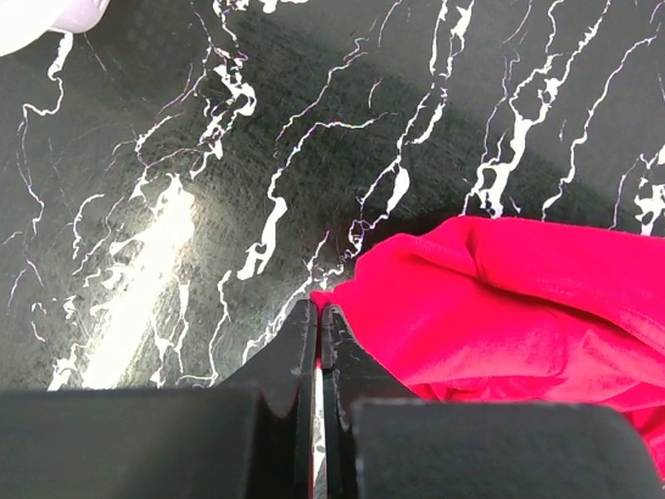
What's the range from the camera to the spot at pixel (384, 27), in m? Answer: 0.268 m.
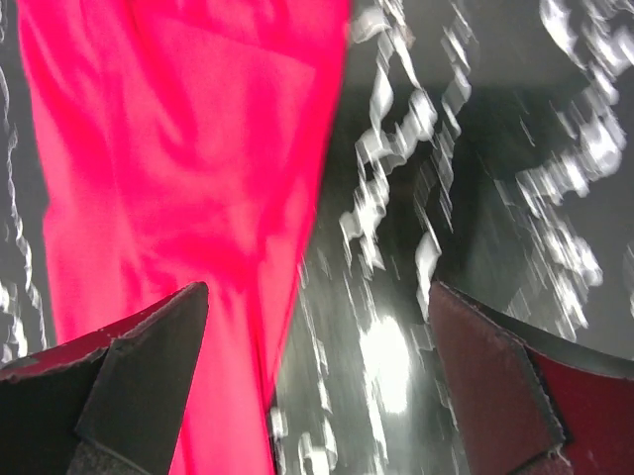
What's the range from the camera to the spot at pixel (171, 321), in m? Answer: 0.114 m.
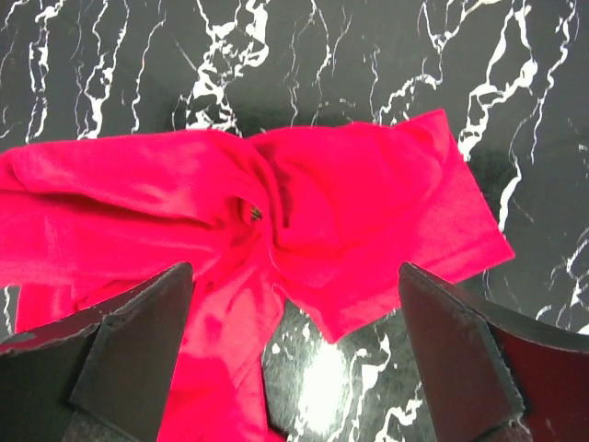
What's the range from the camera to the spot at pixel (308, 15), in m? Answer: 0.297 m.
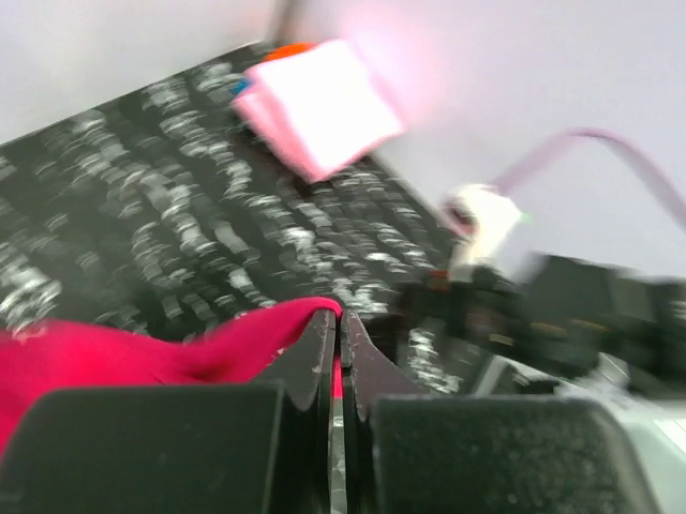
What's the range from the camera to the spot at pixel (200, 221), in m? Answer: 0.617 m.
